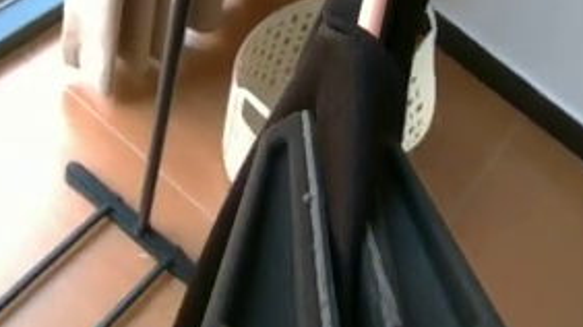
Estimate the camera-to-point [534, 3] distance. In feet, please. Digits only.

5.3

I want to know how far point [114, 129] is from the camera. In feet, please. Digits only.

4.8

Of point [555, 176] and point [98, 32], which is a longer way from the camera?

point [555, 176]

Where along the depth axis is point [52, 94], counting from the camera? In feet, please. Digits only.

4.8

